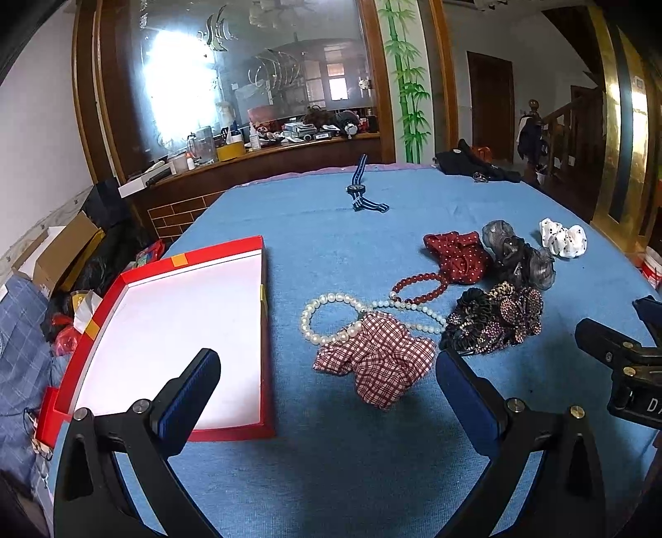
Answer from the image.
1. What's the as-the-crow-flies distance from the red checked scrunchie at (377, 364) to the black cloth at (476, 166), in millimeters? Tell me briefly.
About 661 mm.
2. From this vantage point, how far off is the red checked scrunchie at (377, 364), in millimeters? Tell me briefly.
Maybe 165 mm.
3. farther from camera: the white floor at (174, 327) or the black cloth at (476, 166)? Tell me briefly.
The black cloth, by depth.
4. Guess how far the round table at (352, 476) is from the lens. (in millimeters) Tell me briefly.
127 mm or so.
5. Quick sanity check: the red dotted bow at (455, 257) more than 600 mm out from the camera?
nope
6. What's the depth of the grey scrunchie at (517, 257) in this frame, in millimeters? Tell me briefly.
It's 190 mm away.
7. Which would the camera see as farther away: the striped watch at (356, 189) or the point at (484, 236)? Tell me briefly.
The striped watch at (356, 189), by depth.
